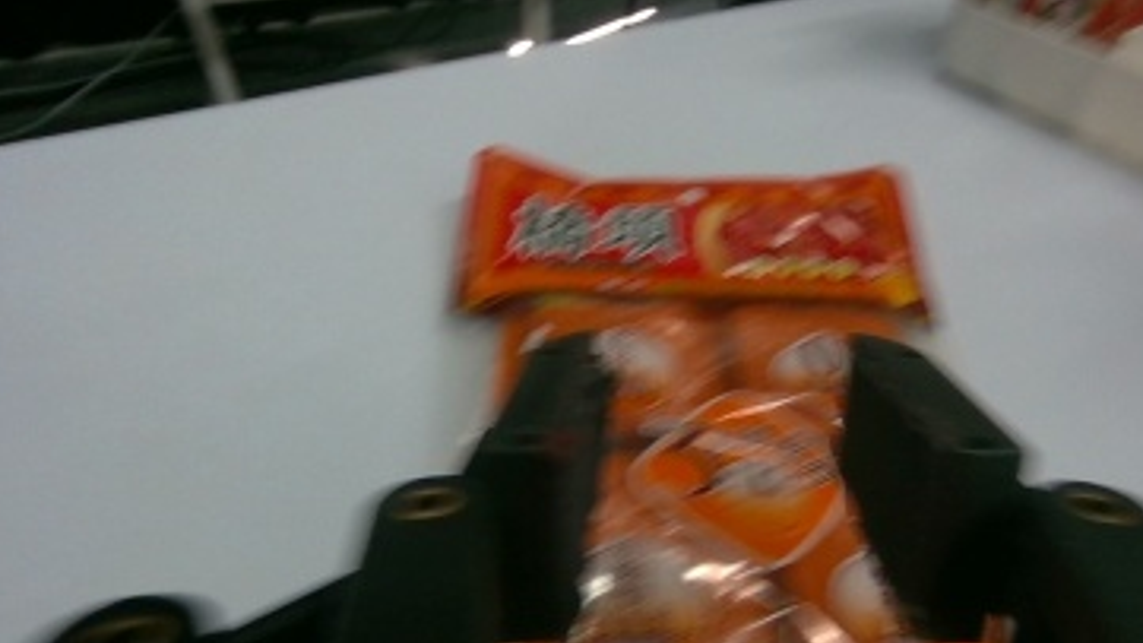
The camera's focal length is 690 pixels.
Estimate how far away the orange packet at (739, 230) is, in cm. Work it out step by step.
Physical size ≈ 18.4 cm
Edge pixels: (467, 229), (910, 232)
Size in the image = √((910 − 467)² + (232 − 229)²) = 443 px
Depth = focal length × physical size / size in the image = 690 × 18.4 / 443 = 28.7 cm
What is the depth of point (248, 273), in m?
0.26
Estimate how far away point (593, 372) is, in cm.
9.6
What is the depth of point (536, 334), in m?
0.23
